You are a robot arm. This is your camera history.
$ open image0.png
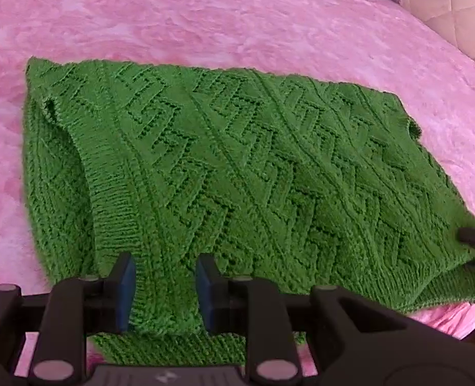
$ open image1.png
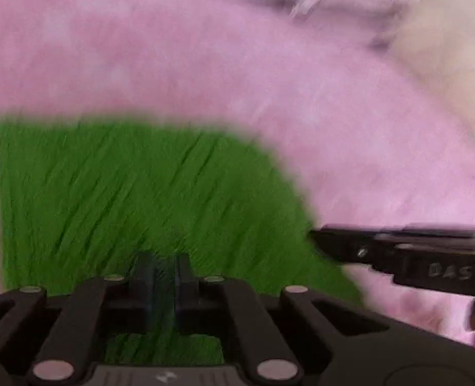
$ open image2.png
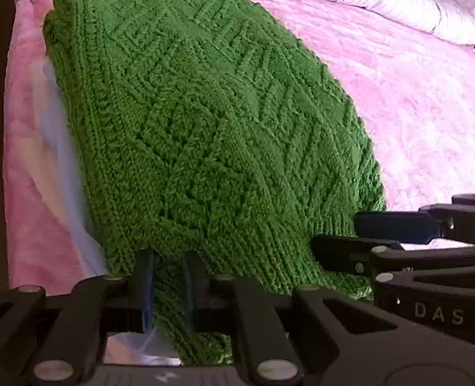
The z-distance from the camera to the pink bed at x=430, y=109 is 65.5 cm.
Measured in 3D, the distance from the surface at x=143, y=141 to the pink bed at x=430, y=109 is 65.3 cm.
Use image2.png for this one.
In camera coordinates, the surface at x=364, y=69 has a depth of 62.7 cm.
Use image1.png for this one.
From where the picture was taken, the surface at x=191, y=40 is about 52.7 cm away.
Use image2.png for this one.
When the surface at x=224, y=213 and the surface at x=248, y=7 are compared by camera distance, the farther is the surface at x=248, y=7.
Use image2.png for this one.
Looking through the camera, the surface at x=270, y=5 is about 63.7 cm away.
